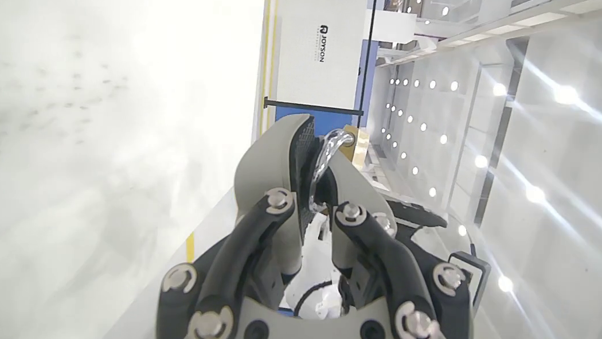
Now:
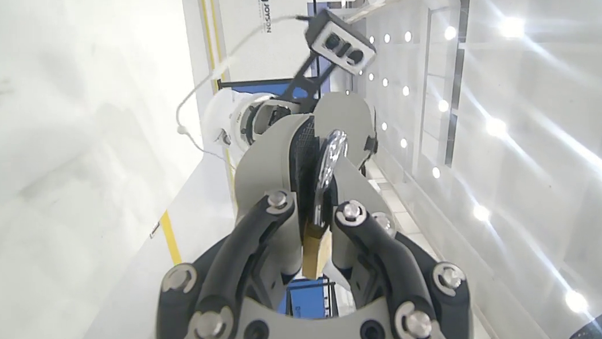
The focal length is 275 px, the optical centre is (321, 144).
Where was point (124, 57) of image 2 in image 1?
[209, 71]
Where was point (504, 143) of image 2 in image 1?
[544, 212]
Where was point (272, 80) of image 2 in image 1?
[314, 106]
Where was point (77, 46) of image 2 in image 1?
[178, 57]
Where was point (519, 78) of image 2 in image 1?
[567, 148]
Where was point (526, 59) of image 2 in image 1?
[577, 129]
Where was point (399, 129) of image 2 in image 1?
[430, 177]
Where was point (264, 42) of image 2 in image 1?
[314, 70]
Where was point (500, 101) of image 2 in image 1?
[544, 168]
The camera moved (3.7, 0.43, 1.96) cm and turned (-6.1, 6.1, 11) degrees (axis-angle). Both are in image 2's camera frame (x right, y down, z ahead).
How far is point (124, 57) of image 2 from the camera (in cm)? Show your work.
Match in image 1: (209, 71)
Lens distortion: too large to triangulate
Depth by eye ≈ 39.6 cm
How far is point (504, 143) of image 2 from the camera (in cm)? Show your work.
Match in image 1: (544, 212)
Lens distortion: too large to triangulate
Depth by eye ≈ 762.5 cm
